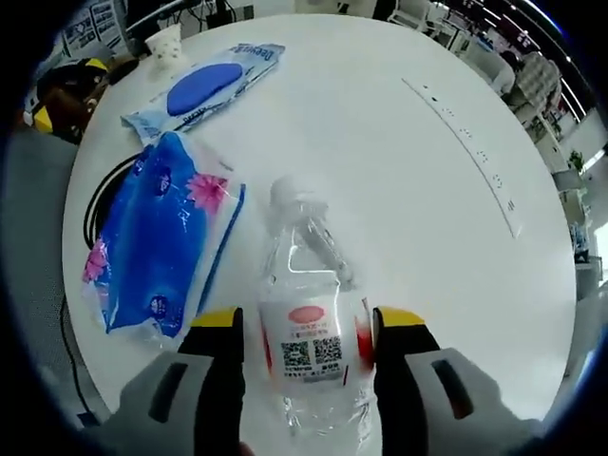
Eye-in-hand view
For the blue tissue pack at (157, 237) and point (438, 256), whose distance to the camera is larger?
Point (438, 256).
What's the distance from my viewpoint to point (254, 212)? No need to be exact.
Approximately 14 cm.
Any idea how far point (254, 212) is from the blue tissue pack at (157, 237)? No need to be exact.
Approximately 7 cm.
Estimate how far from the lens point (457, 292) is. No need to be exact.
Approximately 13 cm.
Which has the lower depth value, point (458, 161) or point (352, 231)?
Point (352, 231).
I need to know which of point (271, 129) and point (341, 332) is farther from the camera.
Point (271, 129).
